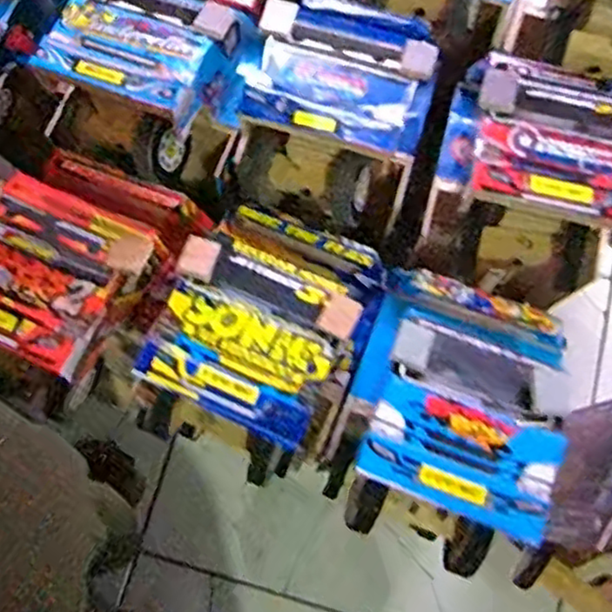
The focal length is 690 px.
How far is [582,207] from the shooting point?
1.311ft

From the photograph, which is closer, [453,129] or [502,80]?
[502,80]

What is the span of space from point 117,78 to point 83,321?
0.155 meters

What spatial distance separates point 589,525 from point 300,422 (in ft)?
0.790

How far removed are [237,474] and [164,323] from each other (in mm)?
336

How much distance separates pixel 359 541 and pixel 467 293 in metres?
0.325

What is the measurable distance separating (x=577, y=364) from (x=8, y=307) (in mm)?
588

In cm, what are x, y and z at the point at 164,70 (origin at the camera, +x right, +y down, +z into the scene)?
(-8.9, -14.8, 42.6)

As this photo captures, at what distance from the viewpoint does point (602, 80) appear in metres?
0.494

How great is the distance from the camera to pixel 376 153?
41.5cm

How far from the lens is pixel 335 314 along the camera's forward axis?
39.5cm

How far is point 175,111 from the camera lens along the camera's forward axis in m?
0.423

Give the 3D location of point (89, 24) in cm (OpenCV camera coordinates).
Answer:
(-13.9, -18.1, 43.4)

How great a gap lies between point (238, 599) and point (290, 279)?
1.255 feet

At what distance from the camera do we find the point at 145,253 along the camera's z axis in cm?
39.5

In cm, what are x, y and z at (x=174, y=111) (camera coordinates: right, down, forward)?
(-8.2, -12.1, 42.3)

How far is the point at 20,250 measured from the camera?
0.393 metres

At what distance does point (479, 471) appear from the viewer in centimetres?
37.0

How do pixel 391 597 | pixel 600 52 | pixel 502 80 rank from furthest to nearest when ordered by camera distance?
pixel 391 597
pixel 600 52
pixel 502 80

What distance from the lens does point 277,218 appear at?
0.459m

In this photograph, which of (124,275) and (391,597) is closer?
(124,275)

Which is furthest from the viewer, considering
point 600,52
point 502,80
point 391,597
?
point 391,597

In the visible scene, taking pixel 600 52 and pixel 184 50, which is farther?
pixel 600 52
